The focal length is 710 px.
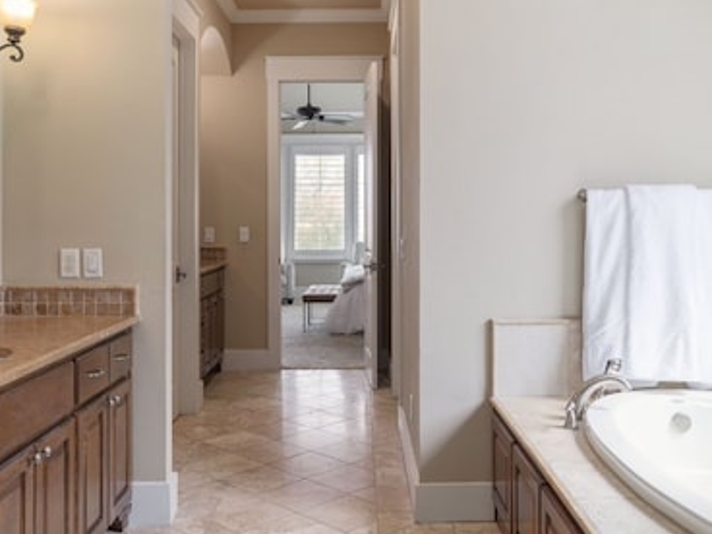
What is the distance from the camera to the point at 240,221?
576 centimetres

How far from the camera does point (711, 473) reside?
2.35 meters

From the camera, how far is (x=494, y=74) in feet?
9.02

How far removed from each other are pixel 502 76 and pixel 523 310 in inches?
36.4

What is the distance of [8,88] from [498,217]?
6.47 ft

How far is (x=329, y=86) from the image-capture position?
363 inches

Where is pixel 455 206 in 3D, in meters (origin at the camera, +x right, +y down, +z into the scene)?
(0.39, -0.24, 2.77)

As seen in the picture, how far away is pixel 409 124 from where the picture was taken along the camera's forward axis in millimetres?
3438

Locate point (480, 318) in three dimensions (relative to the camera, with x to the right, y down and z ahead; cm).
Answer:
(50, 20, 279)

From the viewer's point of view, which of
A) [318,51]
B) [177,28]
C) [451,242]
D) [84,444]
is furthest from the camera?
[318,51]

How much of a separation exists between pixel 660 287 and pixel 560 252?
1.29 ft

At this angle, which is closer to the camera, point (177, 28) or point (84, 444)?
point (84, 444)

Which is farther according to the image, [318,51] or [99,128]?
[318,51]

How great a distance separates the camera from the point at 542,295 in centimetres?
278

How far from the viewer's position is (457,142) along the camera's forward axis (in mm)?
2762

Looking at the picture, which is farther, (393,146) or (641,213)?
(393,146)

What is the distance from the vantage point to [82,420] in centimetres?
234

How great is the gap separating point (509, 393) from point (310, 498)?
1029 mm

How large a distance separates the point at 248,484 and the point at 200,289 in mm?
1807

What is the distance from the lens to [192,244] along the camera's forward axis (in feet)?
14.9

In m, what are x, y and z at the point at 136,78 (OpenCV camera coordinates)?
(-0.86, -0.74, 2.80)

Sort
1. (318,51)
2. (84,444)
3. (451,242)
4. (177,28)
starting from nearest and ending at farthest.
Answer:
(84,444), (451,242), (177,28), (318,51)

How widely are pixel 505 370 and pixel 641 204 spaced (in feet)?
2.67
